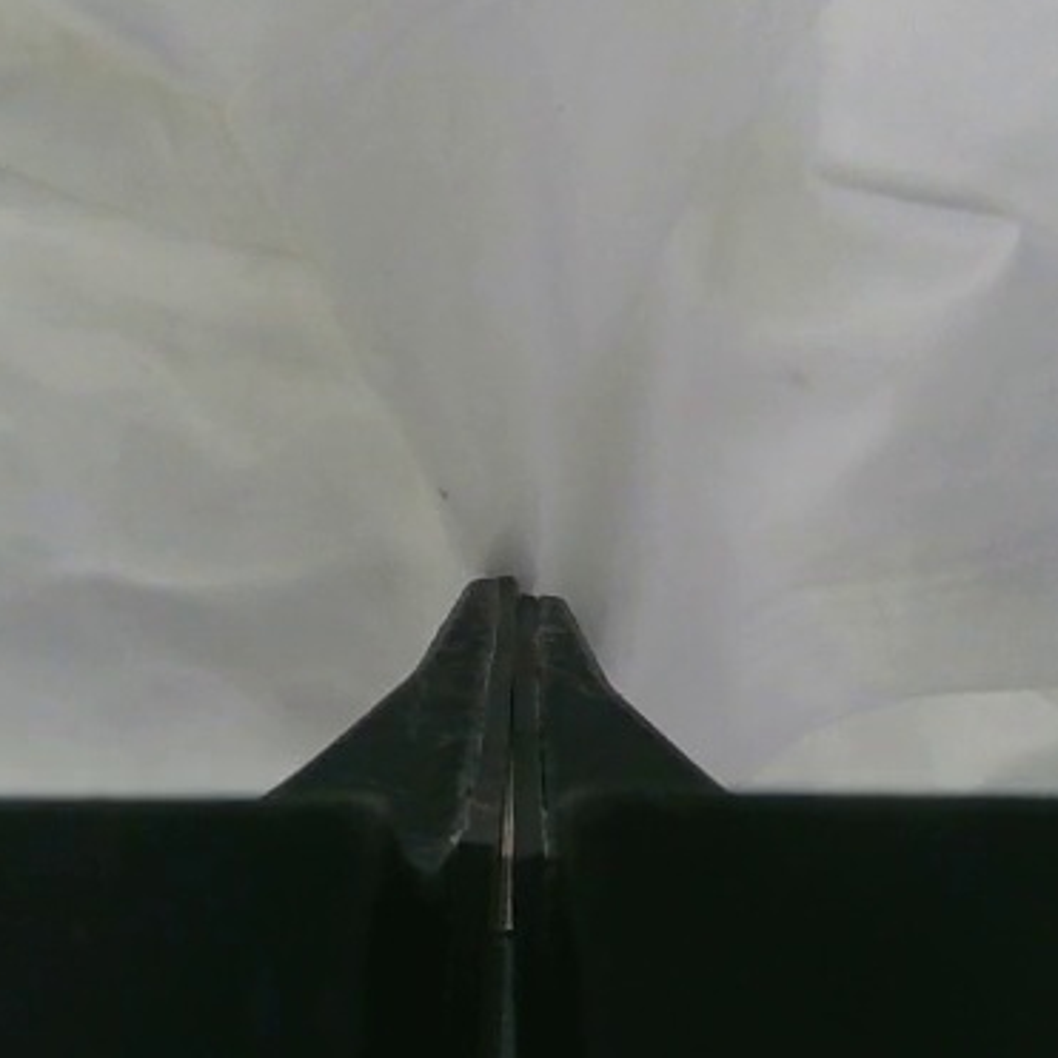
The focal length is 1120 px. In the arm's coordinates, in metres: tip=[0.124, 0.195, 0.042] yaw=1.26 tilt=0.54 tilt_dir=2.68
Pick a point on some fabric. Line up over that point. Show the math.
Fabric: pixel (192, 375)
Going straight down, the gripper lands at: (499, 532)
Error right in the image ≈ -0.045 m
Error up in the image ≈ 0.028 m
Image right, in the arm's axes = (cos(yaw), sin(yaw)) = (cos(1.26), sin(1.26)) = (0.306, 0.952)
Image up, in the arm's axes = (-sin(yaw), cos(yaw)) = (-0.952, 0.306)
Move = error right × image right + error up × image up = -0.045 × (0.306, 0.952) + 0.028 × (-0.952, 0.306) = (-0.040, -0.034) m
Goal = tip + move = (0.124, 0.195) + (-0.040, -0.034) = (0.084, 0.161) m
Distance to move = √((-0.040)² + (-0.034)²) = 0.052 m
Already lined up (within 0.02 m)? 0.052 ≥ 0.02, so no
